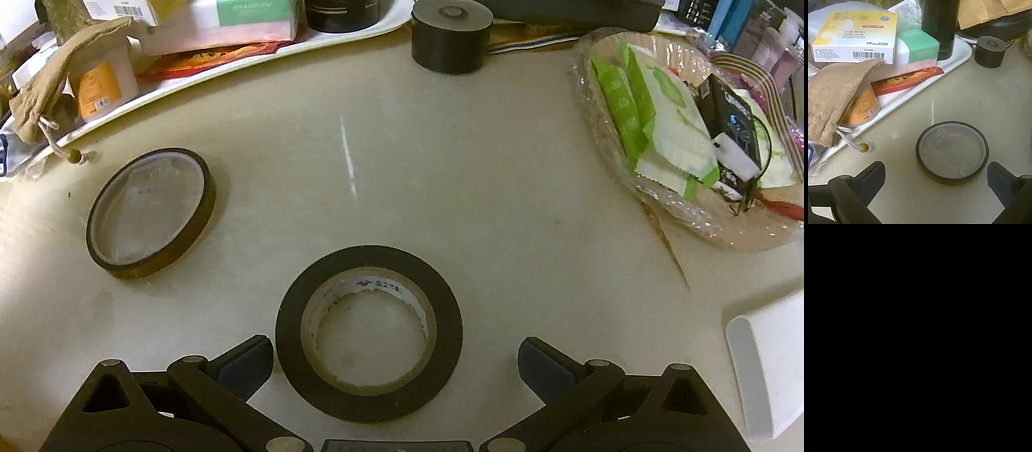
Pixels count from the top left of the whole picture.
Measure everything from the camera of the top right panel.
The depth at the white tray located at x=962, y=52 is 41 cm.
The real width of the thin brown roll located at x=952, y=153 is roughly 9 cm.
Weighing the thin brown roll located at x=952, y=153 against the cloth pouch located at x=827, y=102 for camera distance, the nearer is the cloth pouch.
